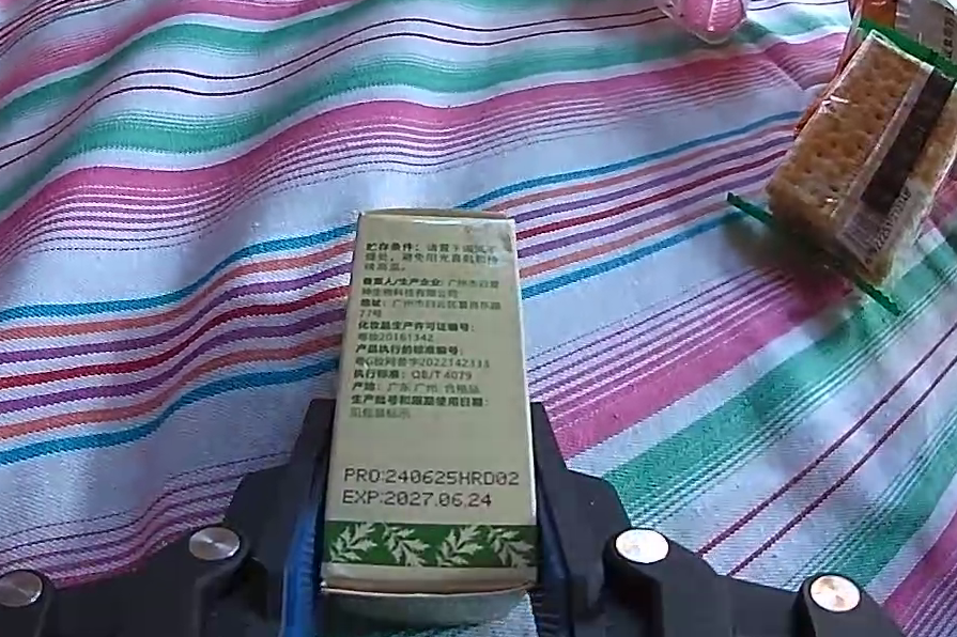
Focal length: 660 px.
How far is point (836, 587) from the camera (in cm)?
6.3
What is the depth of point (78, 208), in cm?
14.5
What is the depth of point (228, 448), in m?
0.115
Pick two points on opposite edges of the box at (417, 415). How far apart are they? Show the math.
True size: about 3.0 cm
Edge pixels: (336, 412), (528, 421)
Size in pixels = sqrt((528 - 336)^2 + (421 - 412)^2) = 192 px
